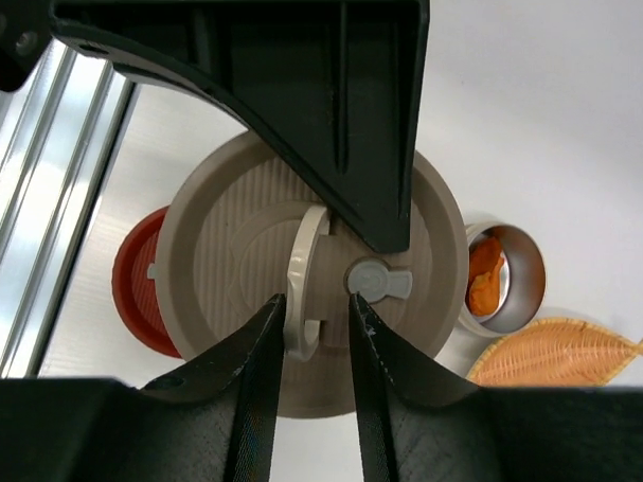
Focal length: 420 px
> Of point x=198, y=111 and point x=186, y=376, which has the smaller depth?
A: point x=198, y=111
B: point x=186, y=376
B
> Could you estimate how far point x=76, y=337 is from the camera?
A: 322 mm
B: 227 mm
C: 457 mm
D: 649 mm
A
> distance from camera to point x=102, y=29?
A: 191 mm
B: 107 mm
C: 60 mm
B
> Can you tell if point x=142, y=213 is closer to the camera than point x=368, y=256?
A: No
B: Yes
A
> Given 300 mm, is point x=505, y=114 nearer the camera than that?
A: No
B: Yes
A
